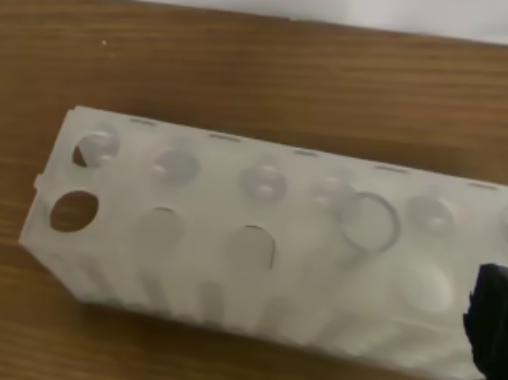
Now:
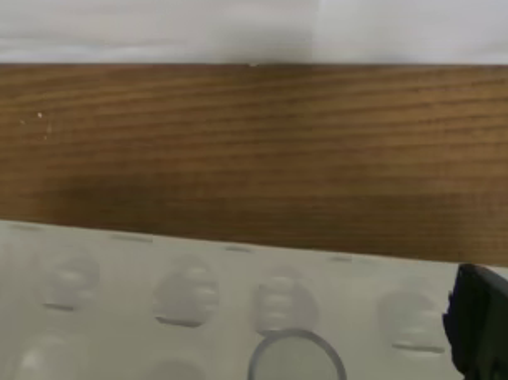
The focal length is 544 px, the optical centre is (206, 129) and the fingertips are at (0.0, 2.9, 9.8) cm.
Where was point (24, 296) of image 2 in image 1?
[140, 171]
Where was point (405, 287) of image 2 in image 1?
[427, 193]
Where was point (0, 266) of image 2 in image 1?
[122, 148]
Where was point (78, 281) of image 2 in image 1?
[182, 165]
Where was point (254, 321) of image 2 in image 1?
[312, 207]
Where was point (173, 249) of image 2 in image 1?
[256, 149]
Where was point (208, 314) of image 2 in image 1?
[276, 200]
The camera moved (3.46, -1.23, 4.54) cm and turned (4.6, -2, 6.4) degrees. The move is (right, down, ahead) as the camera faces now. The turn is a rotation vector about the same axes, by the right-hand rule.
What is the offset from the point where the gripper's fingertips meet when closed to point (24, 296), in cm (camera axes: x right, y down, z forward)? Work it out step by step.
In image 1: (140, 171)
Lens distortion: small
With the camera's turn undone = (140, 171) rotated by (-4.6, 2, -6.4) degrees = (166, 221)
Parallax in x = 166 − 24 = 142 px
Pixels from centre = 166 − 206 = -40 px
Depth = (focal length × move right − pixels from centre × move ahead) / parallax = (544 × 3.46 − (-40) × 4.54) / 142 = (1882.24 − (-181.6)) / 142 = 2063.84 / 142 = 14.5 cm
Right of the camera = (x − centre x) × depth / focal length = (24 − 206) × 14.5 / 544 = -4.9 cm
Down from the camera = (y − centre y) × depth / focal length = (296 − 129) × 14.5 / 544 = 4.5 cm
From the fingertips = (right, down, depth) − fingertips = (-4.9, 4.5, 14.5) − (0.0, 2.9, 9.8) = (-4.9, 1.6, 4.7) cm
Between the fingers? no
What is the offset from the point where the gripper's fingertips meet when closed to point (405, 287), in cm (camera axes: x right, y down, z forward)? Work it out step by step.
In image 1: (427, 193)
Lens distortion: small
With the camera's turn undone = (427, 193) rotated by (-4.6, 2, -6.4) degrees = (460, 212)
Parallax in y = 212 − 287 = -75 px
Pixels from centre = 212 − 129 = 83 px
Depth = (focal length × move down − pixels from centre × move ahead) / parallax = (544 × (-1.23) − 83 × 4.54) / (-75) = (-669.12 − 376.82) / (-75) = -1045.94 / (-75) = 13.9 cm
Right of the camera = (x − centre x) × depth / focal length = (405 − 206) × 13.9 / 544 = 5.1 cm
Down from the camera = (y − centre y) × depth / focal length = (287 − 129) × 13.9 / 544 = 4.0 cm
From the fingertips = (right, down, depth) − fingertips = (5.1, 4.0, 13.9) − (0.0, 2.9, 9.8) = (5.1, 1.1, 4.1) cm
Between the fingers? no
